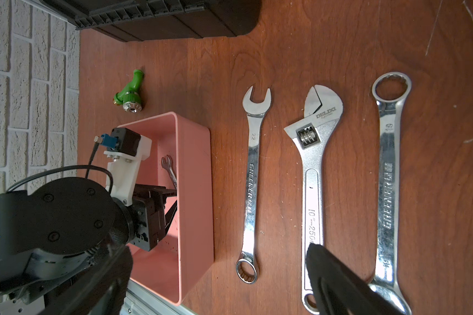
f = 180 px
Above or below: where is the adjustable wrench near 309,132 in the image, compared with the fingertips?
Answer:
In the image, the adjustable wrench near 309,132 is above the fingertips.
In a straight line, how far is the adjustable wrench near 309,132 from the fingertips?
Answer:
0.170 meters from the fingertips.
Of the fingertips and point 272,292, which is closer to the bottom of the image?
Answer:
Point 272,292 is closer to the bottom edge than the fingertips.
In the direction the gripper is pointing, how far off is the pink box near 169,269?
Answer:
Estimated 0.126 meters.
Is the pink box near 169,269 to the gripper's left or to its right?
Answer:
It's left for the pink box near 169,269.
